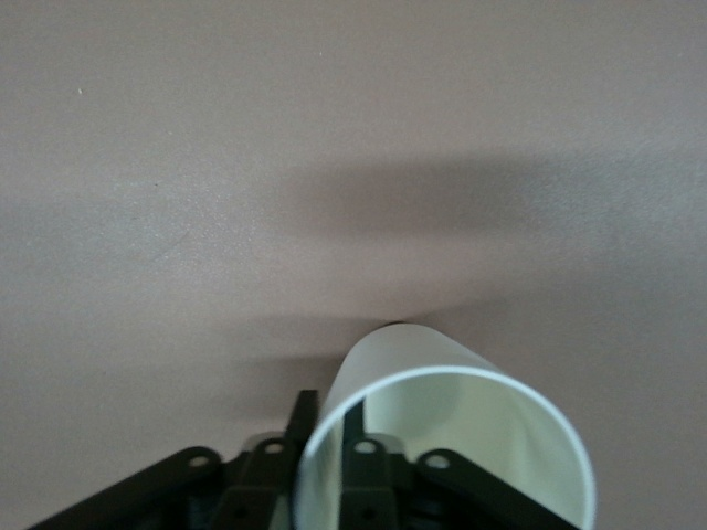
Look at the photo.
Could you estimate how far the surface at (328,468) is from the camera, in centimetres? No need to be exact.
Close to 13 centimetres.

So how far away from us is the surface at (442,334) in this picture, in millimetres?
That's 180 millimetres.

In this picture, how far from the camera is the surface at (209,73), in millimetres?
Approximately 173 millimetres.

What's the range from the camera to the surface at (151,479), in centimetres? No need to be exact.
Depth: 11 centimetres.

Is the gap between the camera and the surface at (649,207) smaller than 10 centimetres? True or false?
False.

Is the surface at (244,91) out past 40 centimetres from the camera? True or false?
False.

